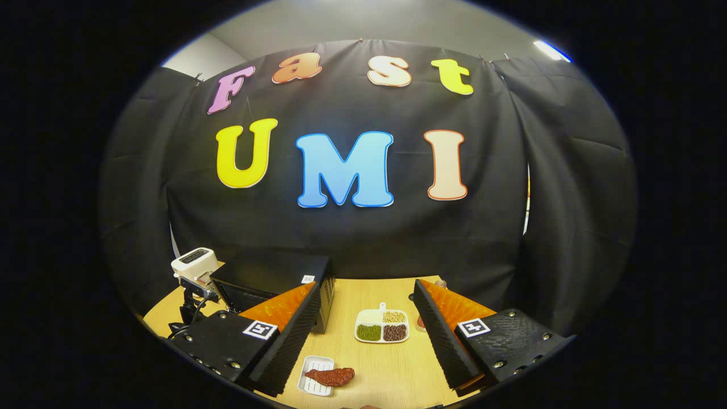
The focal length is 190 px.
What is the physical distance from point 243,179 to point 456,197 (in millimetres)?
841

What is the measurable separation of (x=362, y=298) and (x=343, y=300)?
0.221 feet

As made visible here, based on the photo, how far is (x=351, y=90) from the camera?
552mm

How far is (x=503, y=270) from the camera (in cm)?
63.8

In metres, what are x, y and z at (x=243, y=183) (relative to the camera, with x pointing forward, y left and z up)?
(0.610, 0.486, 0.115)

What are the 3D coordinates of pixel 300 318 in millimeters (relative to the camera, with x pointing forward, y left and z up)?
(88, 40, -77)

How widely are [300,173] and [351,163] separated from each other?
18.9 centimetres

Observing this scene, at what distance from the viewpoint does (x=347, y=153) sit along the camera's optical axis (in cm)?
59.7

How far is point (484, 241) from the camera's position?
25.25 inches

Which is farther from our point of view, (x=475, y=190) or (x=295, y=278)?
(x=475, y=190)

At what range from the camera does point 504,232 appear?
622 millimetres

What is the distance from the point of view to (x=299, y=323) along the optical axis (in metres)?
0.08

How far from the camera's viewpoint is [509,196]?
595mm

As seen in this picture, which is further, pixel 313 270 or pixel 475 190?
pixel 475 190

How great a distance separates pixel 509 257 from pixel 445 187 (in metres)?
0.53

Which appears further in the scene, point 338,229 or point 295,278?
point 338,229

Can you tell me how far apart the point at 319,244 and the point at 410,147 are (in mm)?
525

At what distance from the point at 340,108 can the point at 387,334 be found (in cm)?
84.3

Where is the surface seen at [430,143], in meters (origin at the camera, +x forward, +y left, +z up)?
(0.591, -0.239, 0.267)

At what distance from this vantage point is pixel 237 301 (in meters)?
0.39

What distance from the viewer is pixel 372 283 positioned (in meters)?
0.67
